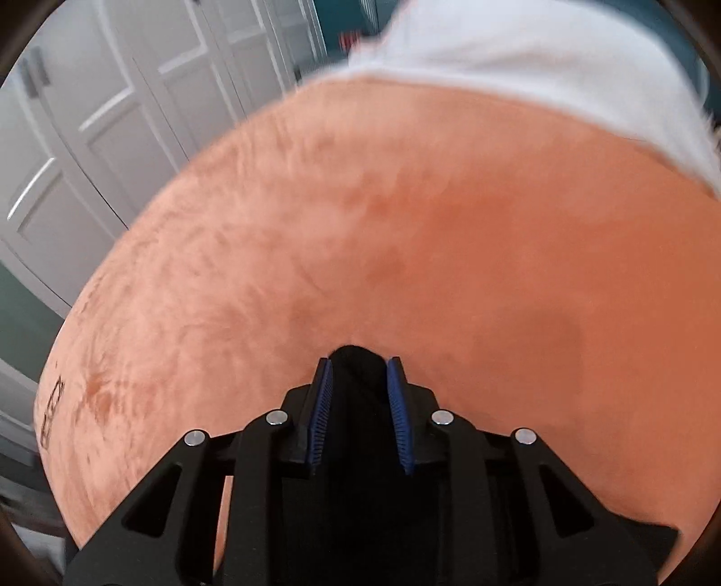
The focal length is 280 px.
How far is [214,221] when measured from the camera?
315 mm

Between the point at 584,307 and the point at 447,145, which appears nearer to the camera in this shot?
the point at 584,307

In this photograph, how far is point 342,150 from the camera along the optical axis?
0.360 meters

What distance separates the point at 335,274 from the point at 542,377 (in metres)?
0.185

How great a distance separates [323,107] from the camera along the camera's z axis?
49.2 cm

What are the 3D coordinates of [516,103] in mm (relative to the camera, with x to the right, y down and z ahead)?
(339, -416, 427)

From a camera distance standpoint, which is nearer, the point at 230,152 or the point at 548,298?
the point at 548,298

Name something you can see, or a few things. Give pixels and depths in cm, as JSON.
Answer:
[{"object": "blanket", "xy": [450, 248], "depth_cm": 23.4}]

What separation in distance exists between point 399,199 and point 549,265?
6.52 inches

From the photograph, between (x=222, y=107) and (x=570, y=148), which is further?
(x=222, y=107)

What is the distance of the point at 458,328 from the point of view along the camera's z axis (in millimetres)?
192

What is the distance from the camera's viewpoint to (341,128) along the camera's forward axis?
409 millimetres

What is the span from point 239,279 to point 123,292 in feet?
0.674

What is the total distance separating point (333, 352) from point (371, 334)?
31 millimetres

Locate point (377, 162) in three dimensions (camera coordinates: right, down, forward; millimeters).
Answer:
(21, -168, 328)

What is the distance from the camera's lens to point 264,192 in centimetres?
33.0

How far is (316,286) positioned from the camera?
0.231 m

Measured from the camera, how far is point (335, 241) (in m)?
0.258
